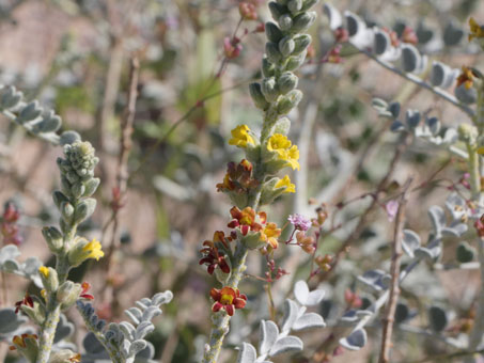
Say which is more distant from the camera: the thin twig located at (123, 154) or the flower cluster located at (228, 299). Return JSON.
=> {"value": "thin twig"}
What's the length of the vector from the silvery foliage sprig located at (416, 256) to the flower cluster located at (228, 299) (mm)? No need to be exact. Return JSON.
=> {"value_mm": 89}
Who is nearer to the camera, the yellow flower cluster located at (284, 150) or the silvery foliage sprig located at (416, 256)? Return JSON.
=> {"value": "yellow flower cluster"}
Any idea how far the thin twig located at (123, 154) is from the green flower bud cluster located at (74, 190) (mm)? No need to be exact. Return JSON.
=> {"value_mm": 105}
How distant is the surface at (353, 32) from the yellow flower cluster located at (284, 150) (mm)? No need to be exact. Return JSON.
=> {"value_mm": 105}
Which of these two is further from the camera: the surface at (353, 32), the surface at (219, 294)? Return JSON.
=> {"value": "surface at (353, 32)"}
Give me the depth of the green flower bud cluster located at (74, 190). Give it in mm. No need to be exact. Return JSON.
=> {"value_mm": 239}
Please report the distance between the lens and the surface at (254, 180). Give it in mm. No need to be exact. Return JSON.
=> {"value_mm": 241}
